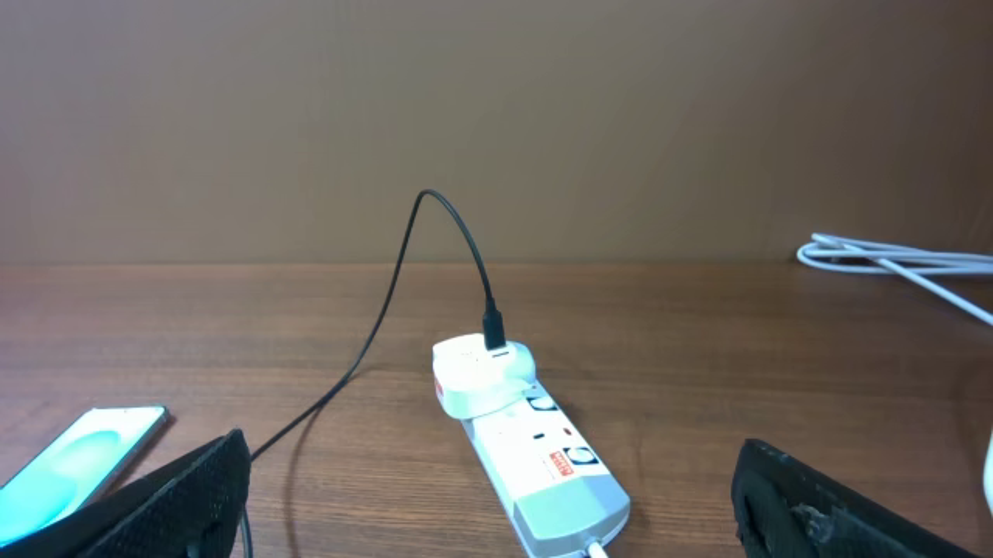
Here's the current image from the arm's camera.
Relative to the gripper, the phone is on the left.
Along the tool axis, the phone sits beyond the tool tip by 0.183 meters.
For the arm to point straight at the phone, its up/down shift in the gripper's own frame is 0.187 meters down.
